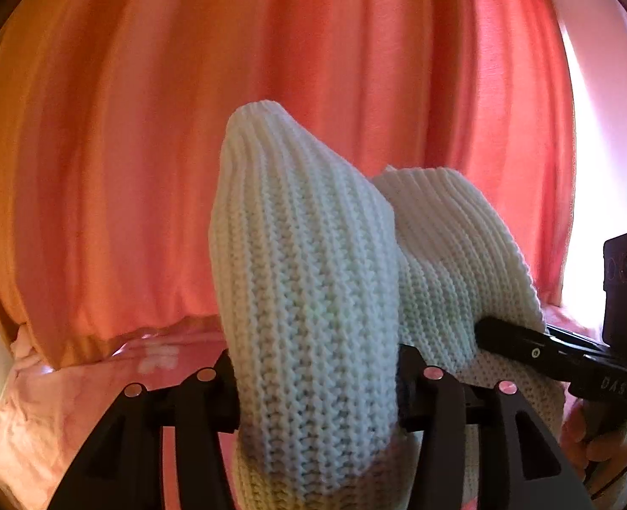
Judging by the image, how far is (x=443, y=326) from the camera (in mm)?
122

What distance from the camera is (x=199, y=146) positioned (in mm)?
401

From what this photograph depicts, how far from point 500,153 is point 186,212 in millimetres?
754

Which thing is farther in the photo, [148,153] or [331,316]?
[148,153]

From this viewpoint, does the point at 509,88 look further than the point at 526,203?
No

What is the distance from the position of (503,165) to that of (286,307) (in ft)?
2.442

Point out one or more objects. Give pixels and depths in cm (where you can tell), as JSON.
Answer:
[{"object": "pink bed", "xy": [86, 404]}, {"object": "orange-red curtain", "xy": [149, 149], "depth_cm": 35.5}, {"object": "thick white knit sweater", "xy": [302, 255], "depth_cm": 8.0}]

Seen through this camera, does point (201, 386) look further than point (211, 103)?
No

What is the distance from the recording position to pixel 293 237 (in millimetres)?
82

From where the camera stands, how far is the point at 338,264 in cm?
8.0

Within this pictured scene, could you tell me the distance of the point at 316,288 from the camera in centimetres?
7.7

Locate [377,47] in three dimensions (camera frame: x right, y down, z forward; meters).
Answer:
(0.118, -0.394, 0.370)

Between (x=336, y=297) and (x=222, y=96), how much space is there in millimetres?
450

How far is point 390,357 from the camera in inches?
2.98

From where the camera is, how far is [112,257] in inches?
15.22

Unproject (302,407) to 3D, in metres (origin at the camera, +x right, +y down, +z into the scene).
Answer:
(-0.003, 0.043, 0.065)

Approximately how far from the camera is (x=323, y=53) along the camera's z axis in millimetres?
357

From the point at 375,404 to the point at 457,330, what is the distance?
0.080 metres
